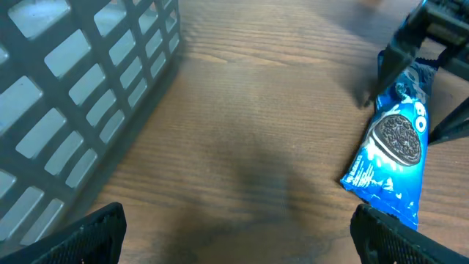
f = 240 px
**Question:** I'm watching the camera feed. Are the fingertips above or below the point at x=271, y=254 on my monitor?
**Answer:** above

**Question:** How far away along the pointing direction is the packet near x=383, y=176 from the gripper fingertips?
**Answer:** 82 mm

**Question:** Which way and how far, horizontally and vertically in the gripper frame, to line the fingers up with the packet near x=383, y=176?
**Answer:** right: 118 mm; down: 42 mm

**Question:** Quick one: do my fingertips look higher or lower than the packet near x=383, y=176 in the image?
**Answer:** lower

